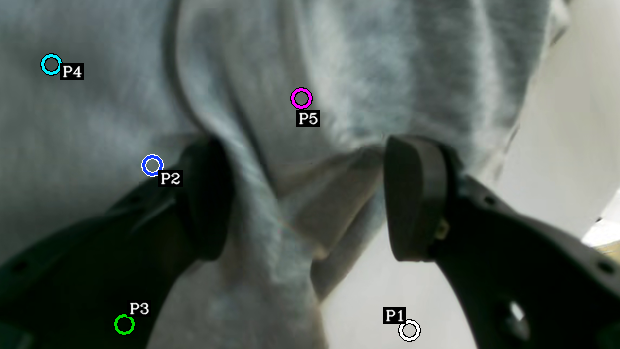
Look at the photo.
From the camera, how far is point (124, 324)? ~7 centimeters
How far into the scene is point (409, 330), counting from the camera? ~16 centimeters
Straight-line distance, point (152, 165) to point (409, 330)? ~15 centimeters
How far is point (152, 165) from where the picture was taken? ~10 centimeters
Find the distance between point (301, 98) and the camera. ~10 centimeters
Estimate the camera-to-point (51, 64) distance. ~10 centimeters
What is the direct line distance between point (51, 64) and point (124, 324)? ~9 centimeters
